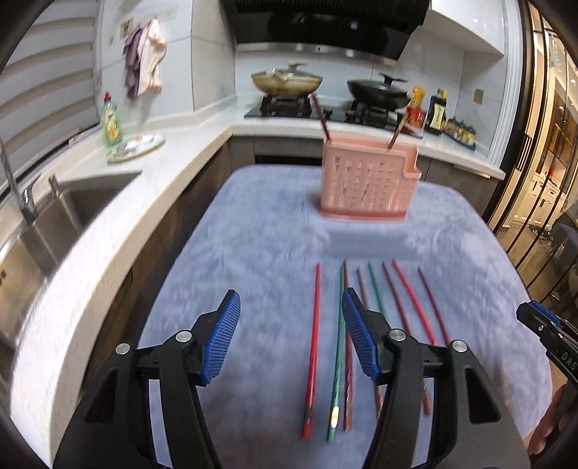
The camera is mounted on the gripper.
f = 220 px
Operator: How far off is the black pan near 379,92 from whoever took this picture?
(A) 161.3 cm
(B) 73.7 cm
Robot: B
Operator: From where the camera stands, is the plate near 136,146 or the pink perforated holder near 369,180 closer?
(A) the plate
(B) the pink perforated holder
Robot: B
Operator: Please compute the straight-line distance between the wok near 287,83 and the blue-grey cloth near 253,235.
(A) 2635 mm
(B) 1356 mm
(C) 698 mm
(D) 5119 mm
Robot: C
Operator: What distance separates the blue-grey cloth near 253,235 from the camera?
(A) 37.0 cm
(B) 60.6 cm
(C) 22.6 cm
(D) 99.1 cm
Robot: A
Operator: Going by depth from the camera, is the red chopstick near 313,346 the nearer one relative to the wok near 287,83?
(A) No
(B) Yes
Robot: B
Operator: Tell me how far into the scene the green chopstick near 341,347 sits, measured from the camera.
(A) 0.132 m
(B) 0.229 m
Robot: B
